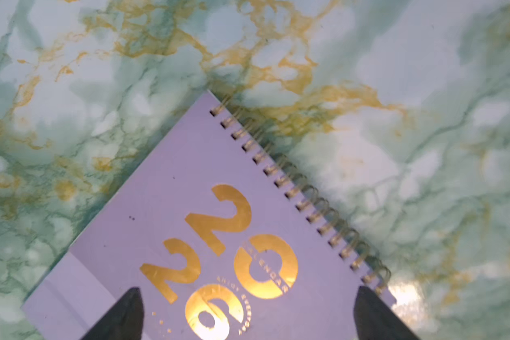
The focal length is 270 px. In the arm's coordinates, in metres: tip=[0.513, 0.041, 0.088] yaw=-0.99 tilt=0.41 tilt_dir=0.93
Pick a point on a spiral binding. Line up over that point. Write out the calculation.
Spiral binding: at (336, 224)
Where the gripper would land: (259, 231)
Gap right in the picture ≈ 0.043 m
Gap up in the picture ≈ 0.004 m
Picture right, in the arm's axes = (cos(yaw), sin(yaw)) = (cos(-0.99), sin(-0.99)) = (0.549, -0.836)
Picture up, in the arm's axes = (-sin(yaw), cos(yaw)) = (0.836, 0.549)
Move = gap right × picture right + gap up × picture up = 0.043 × (0.549, -0.836) + 0.004 × (0.836, 0.549) = (0.027, -0.034) m
Goal = tip + move = (0.513, 0.041) + (0.027, -0.034) = (0.540, 0.007) m
Length of the move = √(0.027² + (-0.034)²) = 0.043 m
Lined up before the move (within 0.02 m)? 0.043 ≥ 0.02, so no
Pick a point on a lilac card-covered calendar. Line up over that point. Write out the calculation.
Lilac card-covered calendar: at (216, 229)
Where the gripper would land: (259, 231)
Gap right in the picture ≈ -0.026 m
Gap up in the picture ≈ -0.001 m
Picture right, in the arm's axes = (cos(yaw), sin(yaw)) = (cos(-0.99), sin(-0.99)) = (0.549, -0.836)
Picture up, in the arm's axes = (-sin(yaw), cos(yaw)) = (0.836, 0.549)
Move = gap right × picture right + gap up × picture up = -0.026 × (0.549, -0.836) + (-0.001) × (0.836, 0.549) = (-0.015, 0.021) m
Goal = tip + move = (0.513, 0.041) + (-0.015, 0.021) = (0.498, 0.062) m
Length of the move = √((-0.015)² + 0.021²) = 0.026 m
Lined up before the move (within 0.02 m)? 0.026 ≥ 0.02, so no
